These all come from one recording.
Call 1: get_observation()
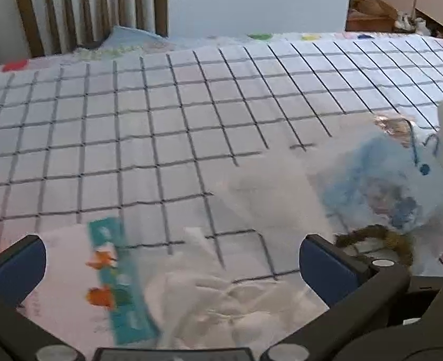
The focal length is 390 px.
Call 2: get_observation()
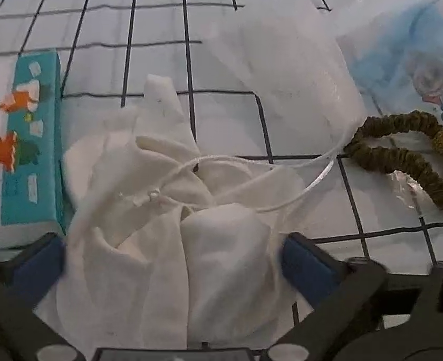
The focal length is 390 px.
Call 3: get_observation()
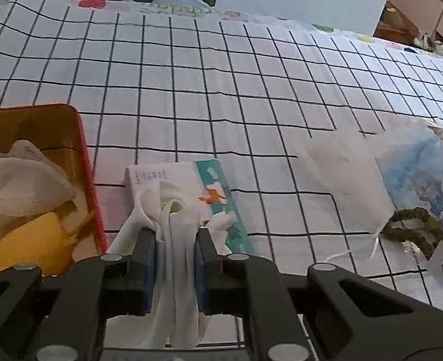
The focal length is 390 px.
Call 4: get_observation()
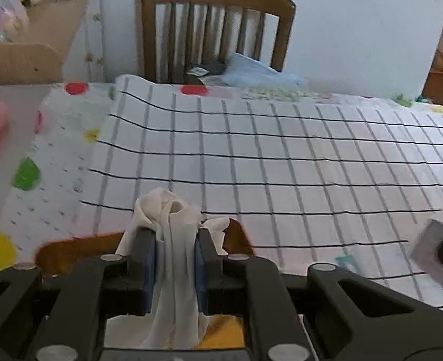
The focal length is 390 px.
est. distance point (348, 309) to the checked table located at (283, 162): 17.5 inches.
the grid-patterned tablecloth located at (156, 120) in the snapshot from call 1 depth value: 17.4 inches.
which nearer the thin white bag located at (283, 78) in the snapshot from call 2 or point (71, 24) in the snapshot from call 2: The thin white bag located at (283, 78) in the snapshot from call 2.
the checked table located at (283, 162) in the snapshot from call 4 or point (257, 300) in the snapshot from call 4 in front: Point (257, 300) in the snapshot from call 4.
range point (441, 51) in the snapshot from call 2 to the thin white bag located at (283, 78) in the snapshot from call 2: 4.4 inches.
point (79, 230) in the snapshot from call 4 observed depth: 15.5 inches.
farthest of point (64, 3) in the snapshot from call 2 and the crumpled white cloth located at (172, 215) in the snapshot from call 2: Point (64, 3) in the snapshot from call 2.
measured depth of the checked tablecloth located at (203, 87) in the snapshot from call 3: 18.0 inches.
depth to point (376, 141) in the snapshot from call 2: 8.4 inches.
